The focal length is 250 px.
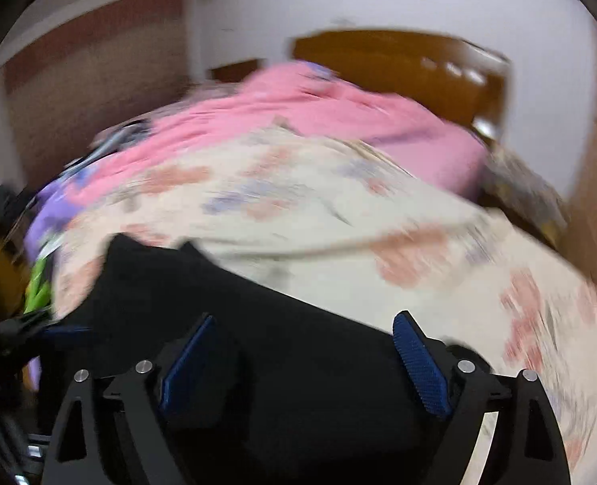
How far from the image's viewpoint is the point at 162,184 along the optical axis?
422mm

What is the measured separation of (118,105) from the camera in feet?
8.71

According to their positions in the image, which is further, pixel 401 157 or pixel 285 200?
pixel 401 157

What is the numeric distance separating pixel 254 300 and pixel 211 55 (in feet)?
13.20

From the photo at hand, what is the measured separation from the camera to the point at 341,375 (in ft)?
0.36

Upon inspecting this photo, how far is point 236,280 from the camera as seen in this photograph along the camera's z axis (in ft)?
0.52

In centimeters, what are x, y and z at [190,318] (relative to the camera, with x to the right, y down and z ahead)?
(-6.6, 4.6, 13.5)

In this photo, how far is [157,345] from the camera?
0.12 metres

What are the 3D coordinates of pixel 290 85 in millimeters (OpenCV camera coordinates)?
(-48, -883, 1190)

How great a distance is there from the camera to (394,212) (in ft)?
0.98

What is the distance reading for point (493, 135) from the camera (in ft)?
3.26

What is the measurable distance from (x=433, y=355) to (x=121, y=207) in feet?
1.61

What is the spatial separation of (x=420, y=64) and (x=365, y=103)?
20.98 inches

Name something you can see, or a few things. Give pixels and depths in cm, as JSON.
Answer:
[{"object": "pants", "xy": [304, 365], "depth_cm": 11.3}]

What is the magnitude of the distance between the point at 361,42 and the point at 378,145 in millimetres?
1236

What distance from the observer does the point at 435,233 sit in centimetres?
26.4

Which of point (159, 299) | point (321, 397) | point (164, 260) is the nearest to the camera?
point (321, 397)

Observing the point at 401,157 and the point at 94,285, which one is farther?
the point at 401,157
